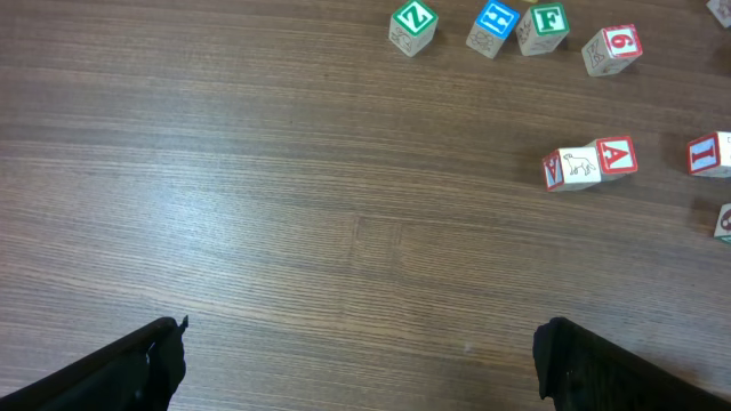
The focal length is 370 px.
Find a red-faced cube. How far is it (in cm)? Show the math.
Location: (709, 150)
Edge pixels: (708, 135), (708, 176)
Size in pixels = 176 - 135 = 41 px
Real size ~ 3.4 cm
Distance = focal length * real size / size in pixels = 370 * 3.4 / 41 = 30.7 cm
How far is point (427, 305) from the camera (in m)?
0.30
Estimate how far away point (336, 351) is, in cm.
29.1
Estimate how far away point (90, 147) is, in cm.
32.5
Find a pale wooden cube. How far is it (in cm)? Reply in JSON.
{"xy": [572, 172], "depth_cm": 28.9}
